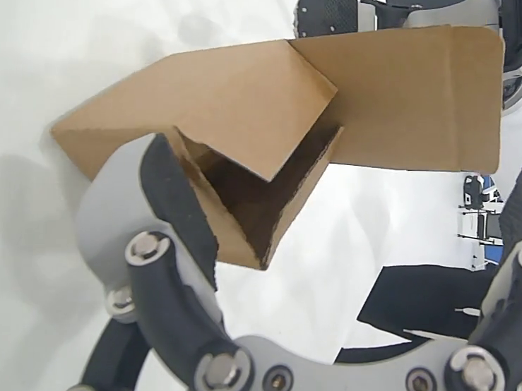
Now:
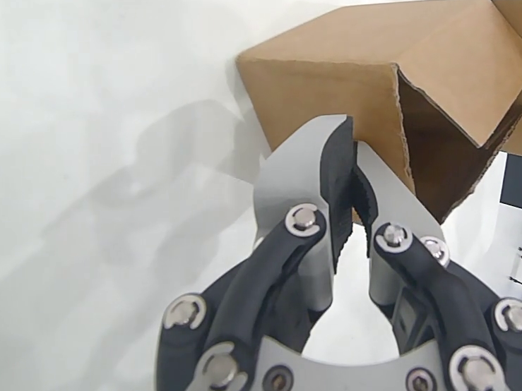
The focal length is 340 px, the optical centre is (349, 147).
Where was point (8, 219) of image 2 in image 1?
out of view
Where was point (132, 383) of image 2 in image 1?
out of view
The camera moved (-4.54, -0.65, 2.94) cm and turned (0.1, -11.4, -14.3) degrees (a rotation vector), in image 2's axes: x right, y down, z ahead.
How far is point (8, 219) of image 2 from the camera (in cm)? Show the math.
In image 1: out of view, so can't triangulate
Depth by eye ≈ 9.0 cm
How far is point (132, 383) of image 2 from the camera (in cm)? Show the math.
In image 1: out of view, so can't triangulate
Depth by eye ≈ 12.5 cm
